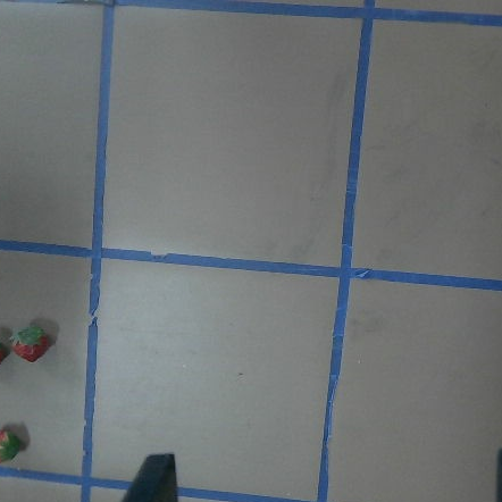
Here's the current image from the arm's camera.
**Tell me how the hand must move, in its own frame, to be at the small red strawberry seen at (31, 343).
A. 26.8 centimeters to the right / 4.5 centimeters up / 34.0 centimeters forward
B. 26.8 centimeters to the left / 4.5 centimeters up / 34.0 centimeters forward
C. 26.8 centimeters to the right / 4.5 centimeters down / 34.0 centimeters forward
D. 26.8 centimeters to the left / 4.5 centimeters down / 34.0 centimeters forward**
D

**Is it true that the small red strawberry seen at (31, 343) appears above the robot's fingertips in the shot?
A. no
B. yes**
B

